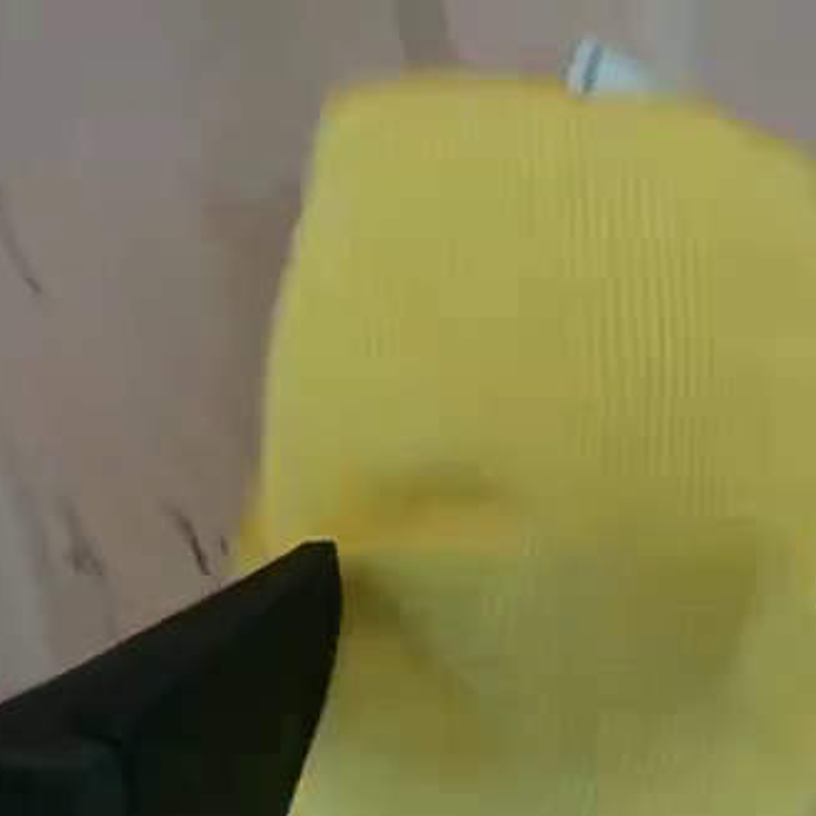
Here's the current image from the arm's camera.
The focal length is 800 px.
Prompt: What distance along the pointing axis separates the jaws from the yellow cloth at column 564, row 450, in inches? Number only.
Response: 0.2

Prompt: What's the tool-frame vertical offset between the gripper's line and the yellow cloth, in inches?
Response: 0.7 up

